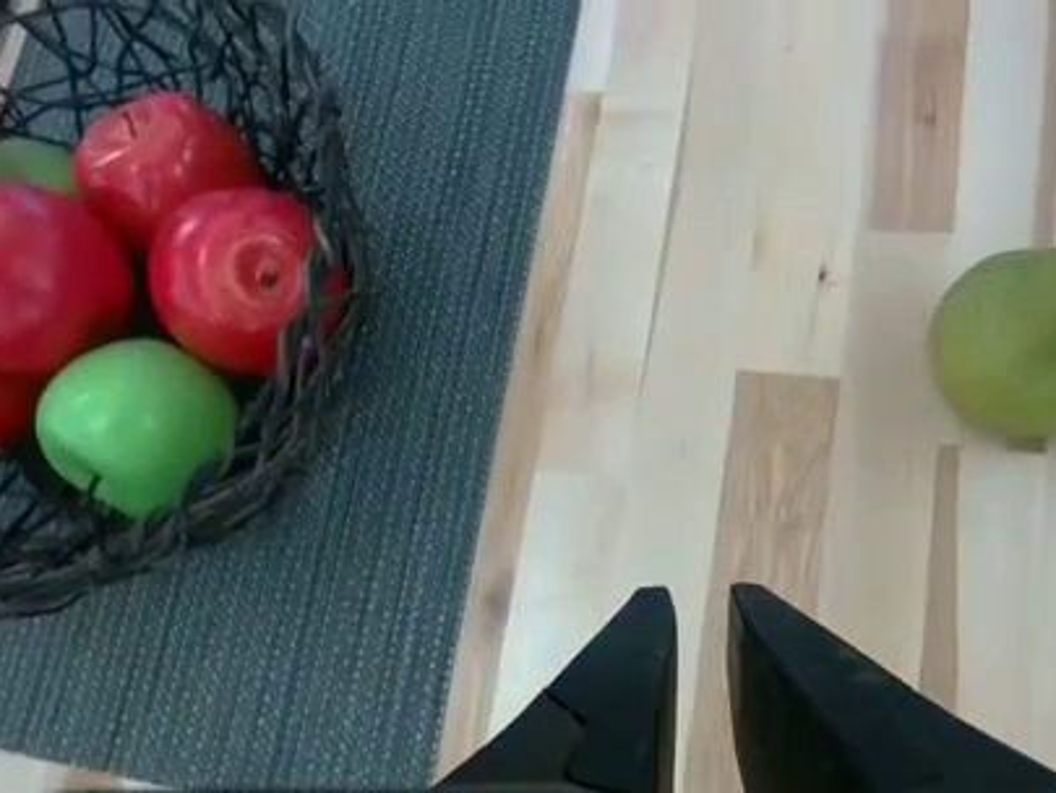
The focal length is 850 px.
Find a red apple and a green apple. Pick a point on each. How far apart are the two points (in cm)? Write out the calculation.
Red apple: at (160, 152), depth ≈ 38.0 cm
Green apple: at (136, 413), depth ≈ 35.0 cm
Offset in the image plane ≈ 12.1 cm
Depth offset = 38.0 − 35.0 = 3.0 cm
Straight-line distance = √(offset in the image plane² + depth offset²) = √(12.1² + 3.0²) = 12.5 cm
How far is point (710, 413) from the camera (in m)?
0.39
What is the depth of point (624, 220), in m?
0.42
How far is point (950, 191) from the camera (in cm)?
39.1
